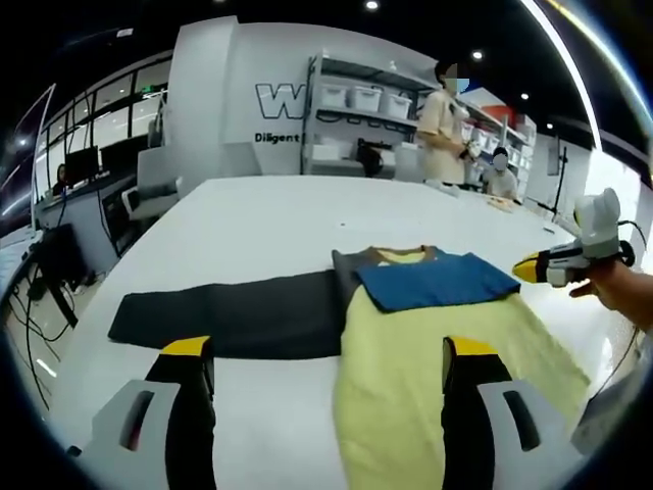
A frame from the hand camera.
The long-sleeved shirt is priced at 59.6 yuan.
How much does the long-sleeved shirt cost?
59.6 yuan
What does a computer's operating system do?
It manages the computer's hardware and lets other programs run.
whether the white tabletop at pixel [275, 219] is farther from the viewer than point [473, 90]
no
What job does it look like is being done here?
A long-sleeved shirt is being folded with grippers.
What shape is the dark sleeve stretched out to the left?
A long, straight strip
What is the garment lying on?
It is lying flat on a large white table.
